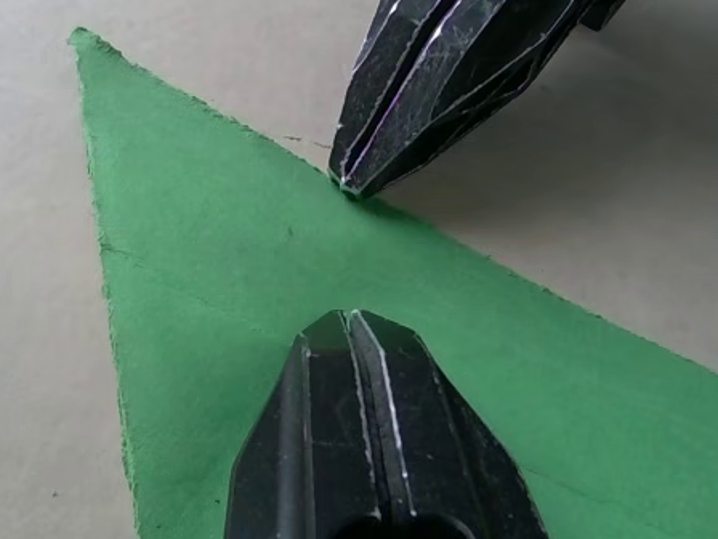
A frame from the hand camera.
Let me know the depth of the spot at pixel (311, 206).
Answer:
11.4 cm
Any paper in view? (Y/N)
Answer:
Y
